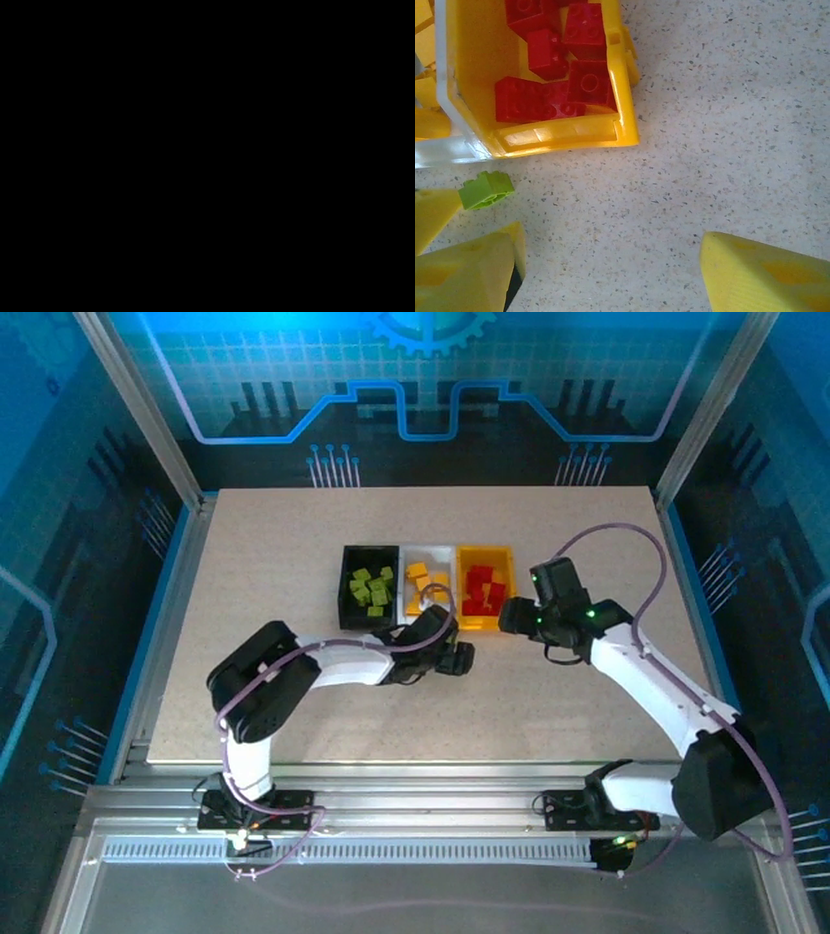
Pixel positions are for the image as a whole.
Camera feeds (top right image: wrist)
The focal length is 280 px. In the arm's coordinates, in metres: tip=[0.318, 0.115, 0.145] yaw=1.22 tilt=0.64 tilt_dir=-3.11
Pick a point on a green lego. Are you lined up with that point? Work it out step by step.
Green lego: pixel (487, 189)
Going straight down, the gripper lands at: (651, 207)
Error right in the image ≈ -0.130 m
Error up in the image ≈ 0.016 m
Image right, in the arm's axes = (cos(yaw), sin(yaw)) = (cos(1.22), sin(1.22)) = (0.344, 0.939)
Image up, in the arm's axes = (-sin(yaw), cos(yaw)) = (-0.939, 0.344)
Move = error right · image right + error up · image up = -0.130 · (0.344, 0.939) + 0.016 · (-0.939, 0.344) = (-0.060, -0.117) m
New position = tip + move = (0.318, 0.115) + (-0.060, -0.117) = (0.258, -0.002) m
Distance to move = √((-0.060)² + (-0.117)²) = 0.131 m
Lined up (within 0.02 m)? 0.131 ≥ 0.02, so no
